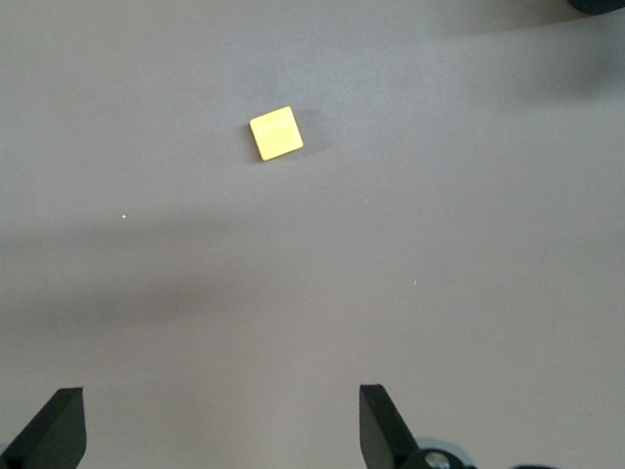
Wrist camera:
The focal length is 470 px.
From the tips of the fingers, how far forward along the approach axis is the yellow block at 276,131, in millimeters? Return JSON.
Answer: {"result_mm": 402}
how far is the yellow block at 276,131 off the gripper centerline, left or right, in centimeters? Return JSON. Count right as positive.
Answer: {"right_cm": 4.1}
